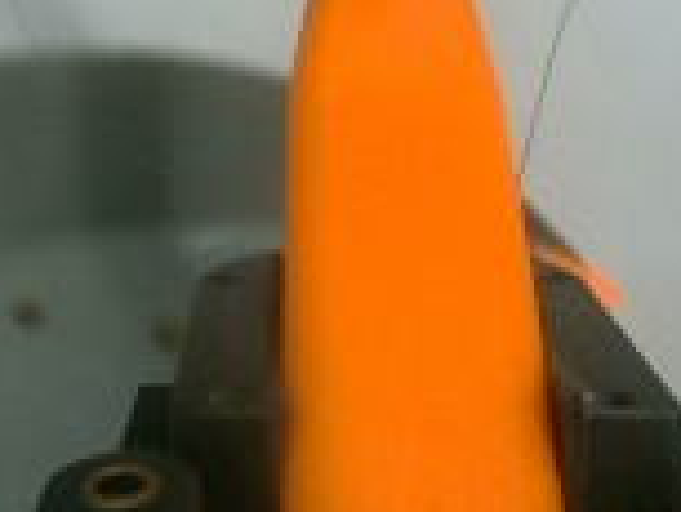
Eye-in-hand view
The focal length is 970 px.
i need the depth for pixel (x=456, y=64)
Report lengths in cm.

10.5 centimeters

Determine whether the long orange utensil at pixel (x=420, y=260) is positioned at a distance of less than 4 centimeters from the camera.

no

What is the distance between pixel (x=353, y=394) and pixel (x=594, y=153), measured point to point? Report lengths in cm.

14.0 centimeters

Could you figure out which of pixel (x=411, y=278) and pixel (x=28, y=113) is farther away?

pixel (x=28, y=113)

What's the spatial distance between pixel (x=336, y=2) and pixel (x=411, y=278)? Report lengths in cm.

3.9 centimeters

Farther one, pixel (x=336, y=2) or pixel (x=594, y=153)?

pixel (x=594, y=153)

